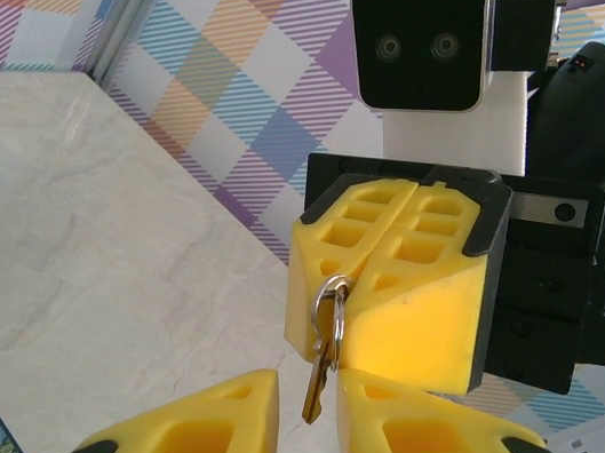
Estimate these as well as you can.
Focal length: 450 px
<question>Is it pixel (126, 297) or pixel (426, 128) that's farther from the camera?</question>
<answer>pixel (126, 297)</answer>
<question>From where the camera sits, does pixel (555, 430) lie nearer than pixel (164, 317)? Return a boolean.</question>
<answer>false</answer>
<question>More than 300 millimetres between the camera and pixel (392, 167)? Return a boolean.</question>
<answer>false</answer>
<question>How far is pixel (70, 269) located from pixel (265, 338)? No need to be exact. Spell it out.</question>
<answer>two hundred thirty-nine millimetres</answer>
<question>Tell me the distance from the camera to pixel (70, 269). No need to be exact. Spell it out.</question>
<answer>four hundred fifty-one millimetres</answer>
<question>Depth estimate for pixel (265, 338), please. No need to be exact. Spell it out.</question>
<answer>five hundred sixty-two millimetres</answer>
<question>Distance between pixel (126, 297) and pixel (164, 317) please
No need to be exact. Spell it out.</question>
<answer>forty-four millimetres</answer>
